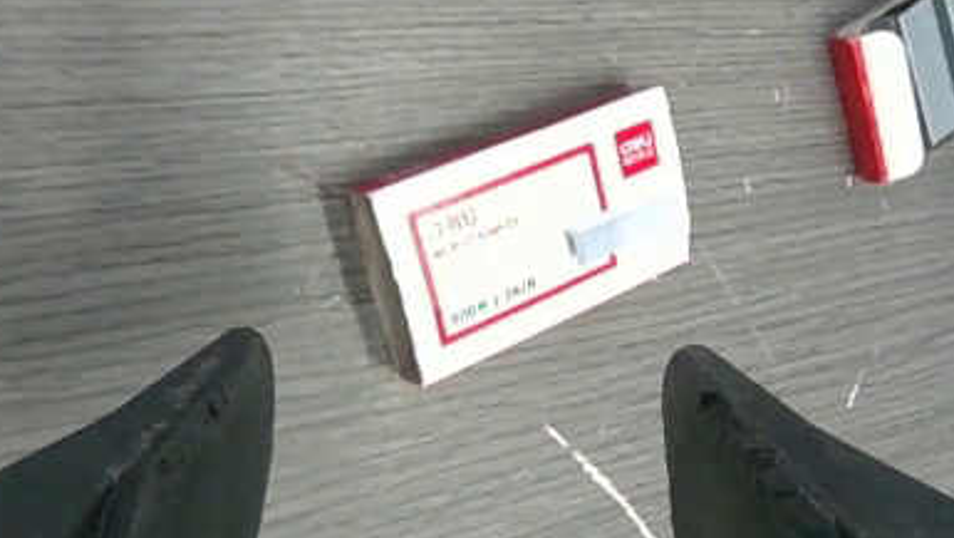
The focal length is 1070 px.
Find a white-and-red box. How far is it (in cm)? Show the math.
Position in the image: (533, 226)
Edge pixels: (500, 145), (561, 320)
Apparent span = √((561 - 500)² + (320 - 145)²) = 185 px
Real span ≈ 3.7 cm
Distance from the camera = focal length · real span / apparent span = 1070 · 3.7 / 185 = 21.4 cm
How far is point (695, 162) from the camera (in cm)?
24.1
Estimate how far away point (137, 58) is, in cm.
17.6
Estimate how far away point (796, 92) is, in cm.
25.4
